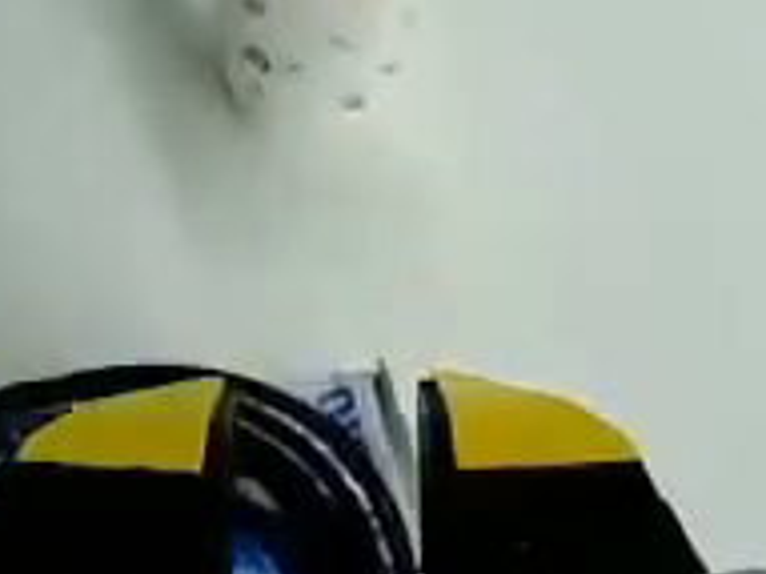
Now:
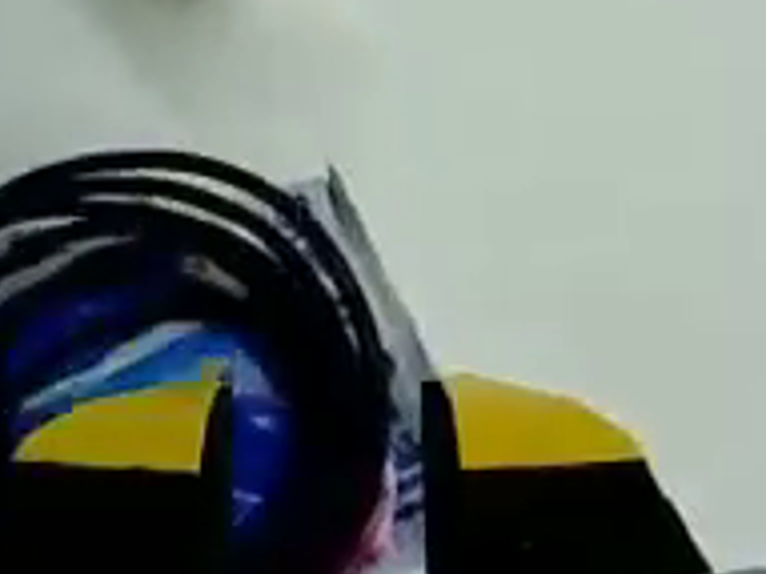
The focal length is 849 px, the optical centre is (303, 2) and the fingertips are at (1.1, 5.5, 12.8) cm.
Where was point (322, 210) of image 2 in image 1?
[366, 411]
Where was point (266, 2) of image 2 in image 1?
[330, 143]
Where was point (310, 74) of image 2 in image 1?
[371, 229]
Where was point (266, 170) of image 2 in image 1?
[311, 376]
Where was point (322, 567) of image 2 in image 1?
out of view
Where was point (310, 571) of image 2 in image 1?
out of view
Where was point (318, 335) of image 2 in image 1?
[350, 552]
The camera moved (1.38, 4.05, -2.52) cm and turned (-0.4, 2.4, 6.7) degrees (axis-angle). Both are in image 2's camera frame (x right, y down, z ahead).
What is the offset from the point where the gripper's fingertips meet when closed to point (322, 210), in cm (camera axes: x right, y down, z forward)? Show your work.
Same point in image 1: (366, 411)
Lens distortion: too large to triangulate
Depth by eye ≈ 20.7 cm
Right of the camera = (x − centre x) × depth ÷ focal length = (322 − 303) × 20.7 ÷ 849 = 0.5 cm
Down from the camera = (y − centre y) × depth ÷ focal length = (210 − 2) × 20.7 ÷ 849 = 5.1 cm
Offset = (right, down, depth) − fingertips = (0.5, 5.1, 20.7) − (1.1, 5.5, 12.8) = (-0.6, -0.4, 7.9) cm
If I closed now, would that point be between the fingertips? no
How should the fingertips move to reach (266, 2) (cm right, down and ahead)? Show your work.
Same point in image 1: (330, 143)
Lens distortion: small
With the camera's turn undone = (330, 143) rotated by (0.4, -2.4, -6.7) degrees = (310, 135)
Disparity in y = 135 − 2 = 133 px
Pixels from centre = 135 − 2 = 133 px
Depth = (focal length × move down − pixels from centre × move ahead) ÷ disparity = (849 × 4.05 − 133 × (-2.52)) ÷ 133 = (3438.45 − (-335.16)) ÷ 133 = 3773.61 ÷ 133 = 28.4 cm
Right of the camera = (x − centre x) × depth ÷ focal length = (266 − 303) × 28.4 ÷ 849 = -1.2 cm
Down from the camera = (y − centre y) × depth ÷ focal length = (2 − 2) × 28.4 ÷ 849 = 0.0 cm
Offset = (right, down, depth) − fingertips = (-1.2, 0.0, 28.4) − (1.1, 5.5, 12.8) = (-2.3, -5.5, 15.6) cm
If I closed now, would that point be between the fingertips? no
